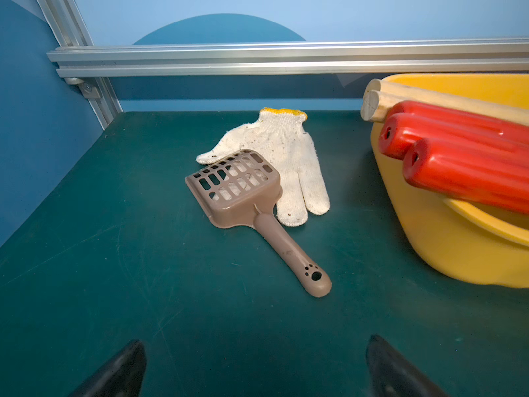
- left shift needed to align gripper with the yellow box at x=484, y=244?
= no
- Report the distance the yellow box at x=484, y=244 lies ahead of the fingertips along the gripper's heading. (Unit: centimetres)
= 4.9
